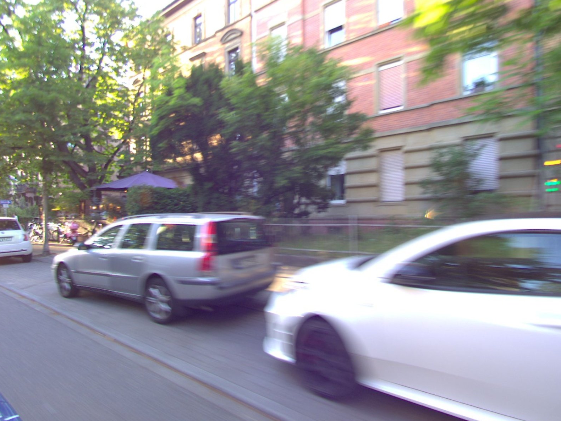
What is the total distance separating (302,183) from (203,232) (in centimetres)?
818

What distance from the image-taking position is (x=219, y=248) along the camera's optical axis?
4.57 metres

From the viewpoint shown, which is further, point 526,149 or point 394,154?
point 394,154

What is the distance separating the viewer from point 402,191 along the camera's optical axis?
48.3 ft

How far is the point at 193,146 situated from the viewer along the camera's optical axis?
10.5 m

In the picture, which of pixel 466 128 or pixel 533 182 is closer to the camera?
pixel 533 182

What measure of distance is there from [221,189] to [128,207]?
4.71 metres

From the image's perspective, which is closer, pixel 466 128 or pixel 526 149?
pixel 526 149

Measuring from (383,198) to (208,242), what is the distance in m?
12.0

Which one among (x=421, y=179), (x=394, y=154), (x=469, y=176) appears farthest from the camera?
(x=394, y=154)

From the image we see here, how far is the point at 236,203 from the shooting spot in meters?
11.7

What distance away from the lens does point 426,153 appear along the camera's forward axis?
1395cm

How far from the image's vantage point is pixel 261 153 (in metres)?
10.8

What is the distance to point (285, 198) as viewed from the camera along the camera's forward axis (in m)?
14.8

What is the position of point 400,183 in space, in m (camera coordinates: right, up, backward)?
(4.88, 1.07, -14.78)

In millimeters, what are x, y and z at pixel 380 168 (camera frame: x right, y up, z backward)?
(4218, 1735, -15217)

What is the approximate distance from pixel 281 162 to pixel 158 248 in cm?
613

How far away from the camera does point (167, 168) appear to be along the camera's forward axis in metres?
24.8

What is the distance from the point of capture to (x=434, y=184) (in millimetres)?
13093

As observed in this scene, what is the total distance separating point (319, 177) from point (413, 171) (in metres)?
4.04

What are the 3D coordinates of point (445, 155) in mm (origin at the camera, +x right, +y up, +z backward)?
(5159, 1678, -11365)

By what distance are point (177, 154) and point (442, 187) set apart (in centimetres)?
955

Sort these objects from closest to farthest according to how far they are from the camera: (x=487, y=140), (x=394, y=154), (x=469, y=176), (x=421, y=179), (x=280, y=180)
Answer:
(x=280, y=180), (x=469, y=176), (x=487, y=140), (x=421, y=179), (x=394, y=154)
